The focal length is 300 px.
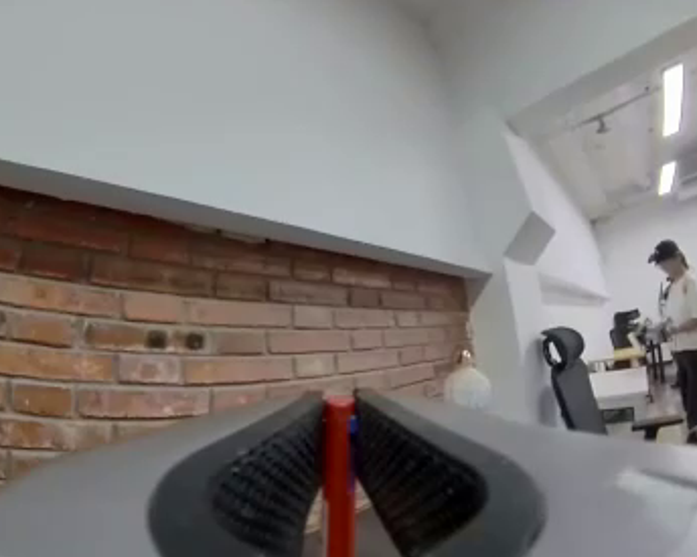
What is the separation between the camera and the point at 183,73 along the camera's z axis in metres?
0.49

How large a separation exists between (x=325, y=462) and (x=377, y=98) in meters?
1.10

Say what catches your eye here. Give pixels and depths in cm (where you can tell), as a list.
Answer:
- person [675, 319]
- red marker [339, 511]: 10.7 cm

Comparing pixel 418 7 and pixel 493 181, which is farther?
pixel 418 7

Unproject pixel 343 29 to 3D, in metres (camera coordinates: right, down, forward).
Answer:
(-0.005, -0.951, 0.946)

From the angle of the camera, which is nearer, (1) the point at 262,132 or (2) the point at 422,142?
(1) the point at 262,132

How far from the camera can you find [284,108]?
0.65 meters

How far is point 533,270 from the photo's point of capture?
4.512 ft

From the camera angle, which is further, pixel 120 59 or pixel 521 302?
pixel 521 302

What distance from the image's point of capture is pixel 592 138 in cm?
268.3

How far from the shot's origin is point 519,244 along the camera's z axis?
118.7 centimetres

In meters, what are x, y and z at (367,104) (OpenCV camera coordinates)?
(0.070, -0.567, 0.899)

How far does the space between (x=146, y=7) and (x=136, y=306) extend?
0.67 meters

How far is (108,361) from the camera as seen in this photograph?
1.426ft

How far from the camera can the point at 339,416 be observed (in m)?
0.11

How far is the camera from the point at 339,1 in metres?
1.00

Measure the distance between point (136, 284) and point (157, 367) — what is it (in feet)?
0.52

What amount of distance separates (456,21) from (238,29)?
1579mm
